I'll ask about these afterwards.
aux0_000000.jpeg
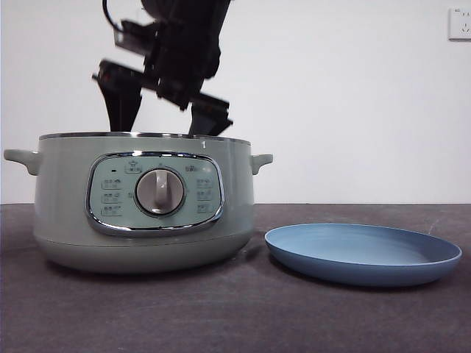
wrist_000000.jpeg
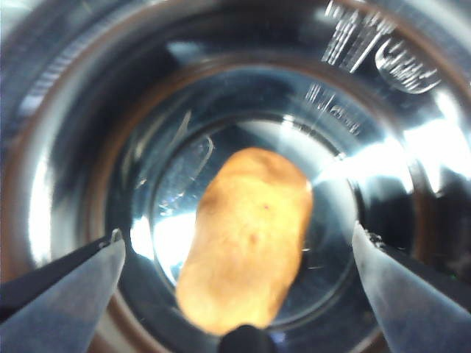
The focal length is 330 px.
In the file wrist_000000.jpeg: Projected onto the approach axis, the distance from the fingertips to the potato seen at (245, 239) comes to 1.2 centimeters.
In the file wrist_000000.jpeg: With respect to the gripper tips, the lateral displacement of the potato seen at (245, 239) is 0.2 centimeters right.
